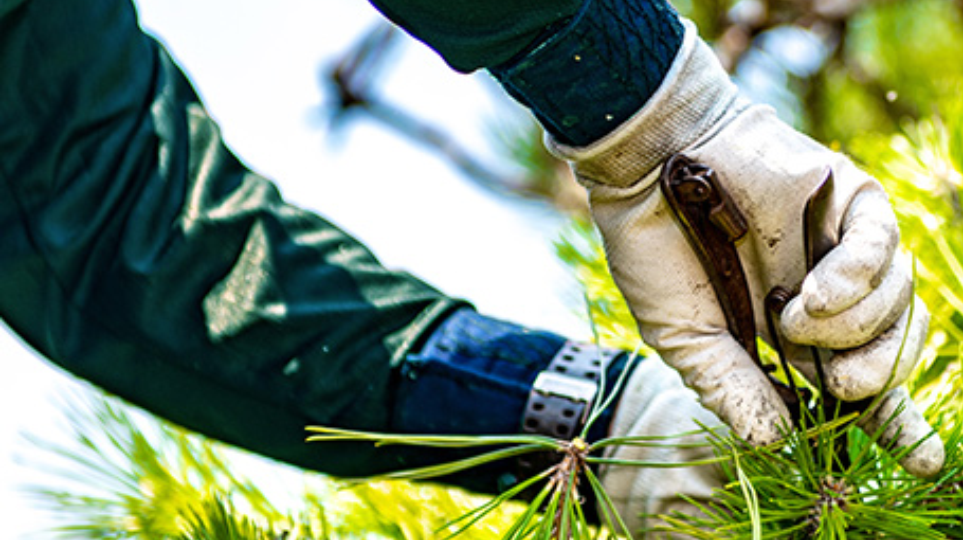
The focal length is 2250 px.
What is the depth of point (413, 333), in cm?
108.6
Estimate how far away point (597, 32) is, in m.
0.907
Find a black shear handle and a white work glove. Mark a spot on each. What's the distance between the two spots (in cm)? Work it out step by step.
Black shear handle: pixel (716, 246), depth: about 92.7 cm
White work glove: pixel (769, 257), depth: about 94.6 cm
Offset across the image: about 2.3 cm
Depth offset = 94.6 - 92.7 = 1.9 cm
Distance = sqrt(offset across the image^2 + depth offset^2) = sqrt(2.3^2 + 1.9^2) = 3.0 cm
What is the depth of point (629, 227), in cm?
93.9
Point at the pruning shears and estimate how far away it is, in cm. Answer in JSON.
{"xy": [729, 272], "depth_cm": 93.2}
